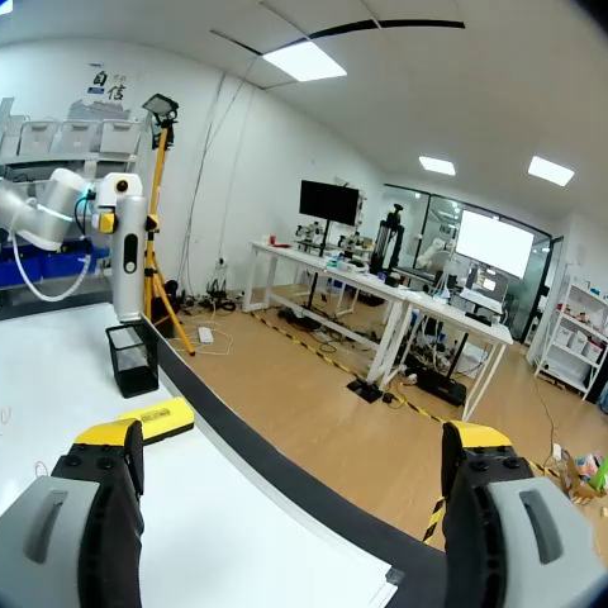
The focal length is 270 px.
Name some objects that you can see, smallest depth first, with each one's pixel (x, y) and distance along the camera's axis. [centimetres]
black mesh pen holder: [132, 345], 40.2 cm
white storage bin: [118, 136], 119.8 cm
yellow tripod: [155, 281], 180.4 cm
black monitor: [321, 200], 243.5 cm

